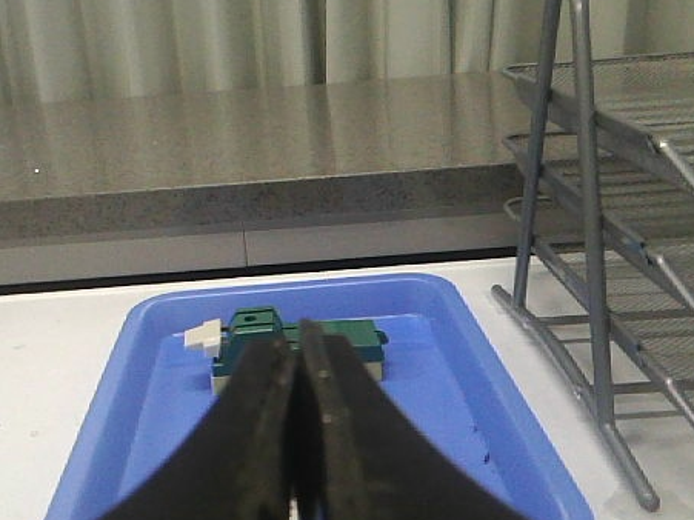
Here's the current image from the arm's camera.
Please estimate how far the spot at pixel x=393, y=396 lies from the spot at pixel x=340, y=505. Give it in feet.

1.5

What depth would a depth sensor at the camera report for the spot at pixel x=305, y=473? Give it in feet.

0.3

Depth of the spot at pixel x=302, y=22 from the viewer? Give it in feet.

4.0

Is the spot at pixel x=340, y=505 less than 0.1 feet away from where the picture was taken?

No

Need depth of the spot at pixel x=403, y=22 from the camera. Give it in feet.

4.1

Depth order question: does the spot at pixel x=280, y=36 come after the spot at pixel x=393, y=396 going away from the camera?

Yes

